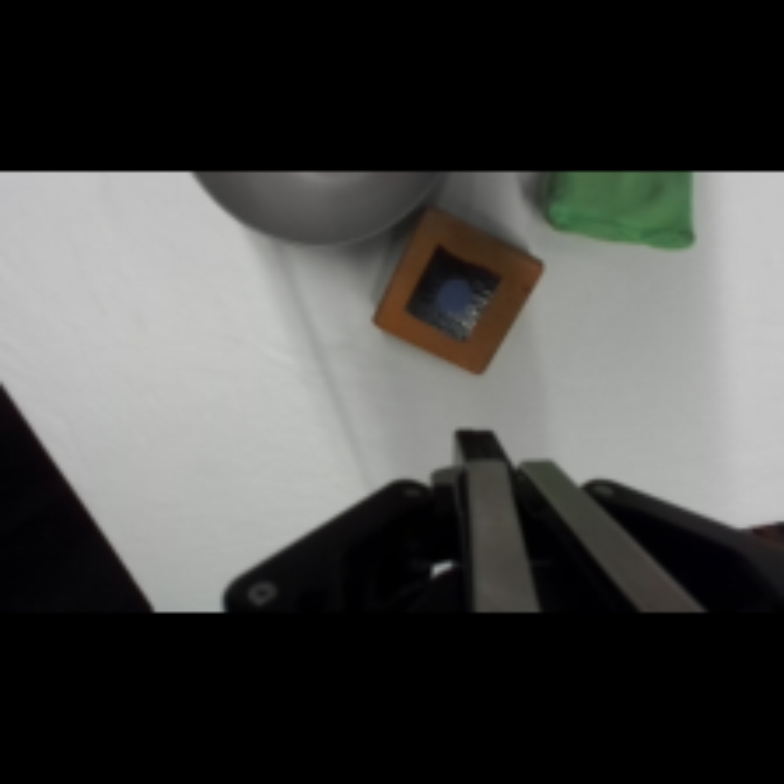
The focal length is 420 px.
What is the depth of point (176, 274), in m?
0.342
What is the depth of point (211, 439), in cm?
39.6
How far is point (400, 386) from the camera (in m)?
0.361
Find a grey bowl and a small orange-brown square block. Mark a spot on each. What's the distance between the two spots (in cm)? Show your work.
Grey bowl: pixel (309, 208), depth: about 29.9 cm
Small orange-brown square block: pixel (460, 288), depth: about 29.3 cm
Gap across the image: about 12.0 cm
Depth gap = 29.9 - 29.3 = 0.6 cm
Distance = sqrt(gap across the image^2 + depth gap^2) = sqrt(12.0^2 + 0.6^2) = 12.0 cm
